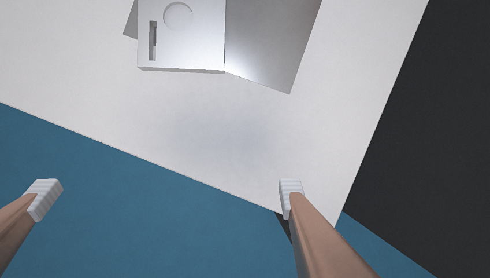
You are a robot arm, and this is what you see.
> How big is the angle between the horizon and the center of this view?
86°
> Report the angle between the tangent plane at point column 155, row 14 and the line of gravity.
90°
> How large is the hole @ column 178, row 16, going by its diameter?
0.037 metres
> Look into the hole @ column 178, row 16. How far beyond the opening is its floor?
0.006 metres
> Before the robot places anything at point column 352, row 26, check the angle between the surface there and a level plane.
0°
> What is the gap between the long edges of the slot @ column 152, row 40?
0.009 metres
